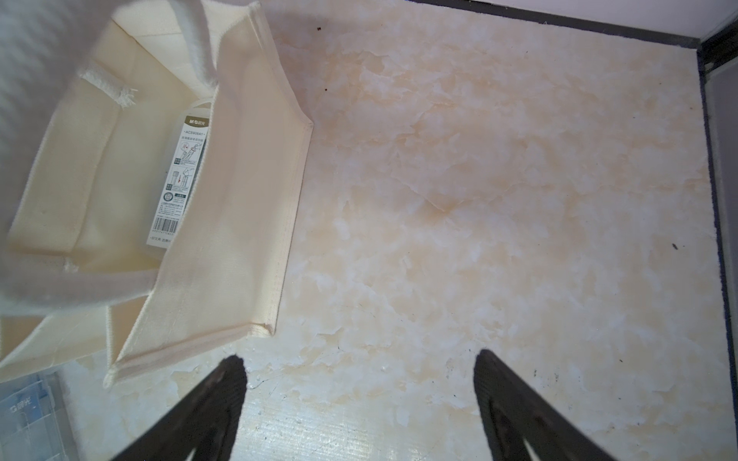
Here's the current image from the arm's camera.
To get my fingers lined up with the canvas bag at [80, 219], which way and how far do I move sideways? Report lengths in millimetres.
Should be 197 mm to the left.

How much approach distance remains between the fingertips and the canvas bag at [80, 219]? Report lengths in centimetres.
Approximately 9.8 cm.

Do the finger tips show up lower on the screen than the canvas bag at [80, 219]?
Yes.

